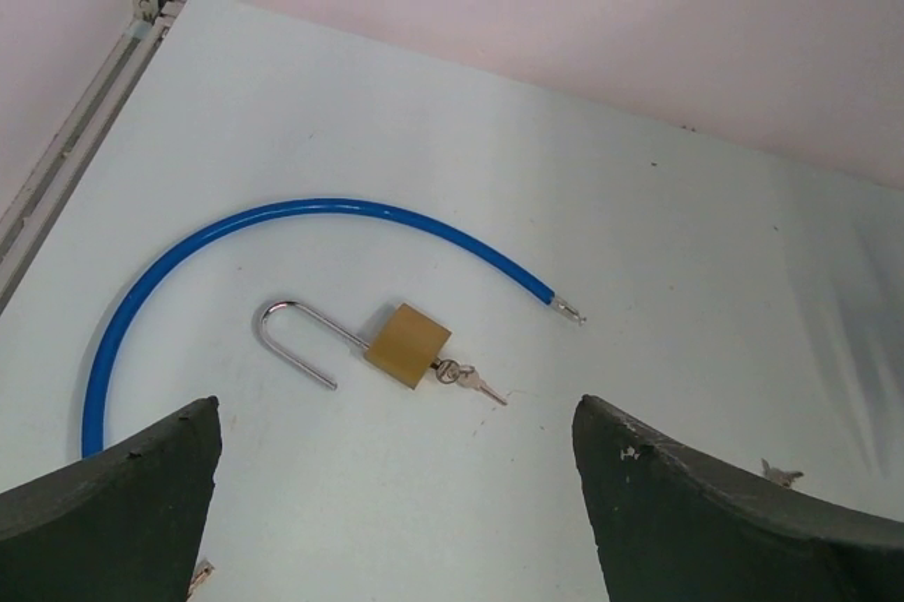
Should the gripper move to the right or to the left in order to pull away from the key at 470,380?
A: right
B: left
B
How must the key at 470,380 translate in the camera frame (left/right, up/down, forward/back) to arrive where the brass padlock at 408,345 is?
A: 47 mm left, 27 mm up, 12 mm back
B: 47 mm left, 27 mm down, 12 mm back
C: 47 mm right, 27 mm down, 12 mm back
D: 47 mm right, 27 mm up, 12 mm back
A
